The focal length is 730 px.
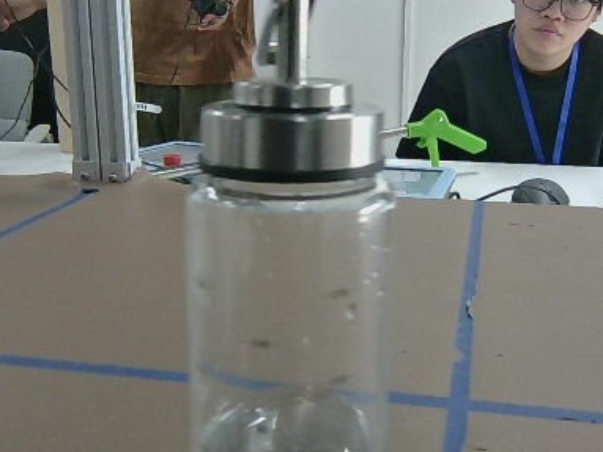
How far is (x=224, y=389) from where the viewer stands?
0.20 meters

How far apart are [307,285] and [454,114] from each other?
4.603 ft

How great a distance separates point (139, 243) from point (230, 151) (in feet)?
1.48

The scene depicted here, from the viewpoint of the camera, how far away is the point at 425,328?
0.46 m

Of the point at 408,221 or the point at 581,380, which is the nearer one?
the point at 581,380

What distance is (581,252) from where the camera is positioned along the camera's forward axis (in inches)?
22.90

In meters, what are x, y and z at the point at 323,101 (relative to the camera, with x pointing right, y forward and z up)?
(0.006, 0.195, 0.034)

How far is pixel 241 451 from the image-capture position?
0.21 m

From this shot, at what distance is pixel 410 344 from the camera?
0.43m

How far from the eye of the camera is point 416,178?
1133mm

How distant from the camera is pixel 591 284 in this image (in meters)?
0.52

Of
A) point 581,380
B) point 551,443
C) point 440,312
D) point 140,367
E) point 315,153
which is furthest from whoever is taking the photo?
point 440,312

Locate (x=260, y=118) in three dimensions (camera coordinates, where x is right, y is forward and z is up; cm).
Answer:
(-1.1, 18.9, 2.8)

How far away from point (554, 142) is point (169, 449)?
131.3 centimetres

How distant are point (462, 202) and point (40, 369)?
0.46 metres

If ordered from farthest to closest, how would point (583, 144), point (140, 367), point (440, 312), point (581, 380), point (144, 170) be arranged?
point (583, 144) > point (144, 170) > point (440, 312) > point (140, 367) > point (581, 380)

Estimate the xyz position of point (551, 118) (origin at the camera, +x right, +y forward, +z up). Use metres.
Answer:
(0.521, 1.472, 0.223)

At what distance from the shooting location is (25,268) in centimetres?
57.1

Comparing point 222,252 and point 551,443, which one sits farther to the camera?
point 551,443

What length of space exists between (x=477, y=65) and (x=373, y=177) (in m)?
1.39

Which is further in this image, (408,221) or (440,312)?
(408,221)

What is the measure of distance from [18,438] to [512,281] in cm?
34.0

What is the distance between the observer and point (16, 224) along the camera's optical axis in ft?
2.23
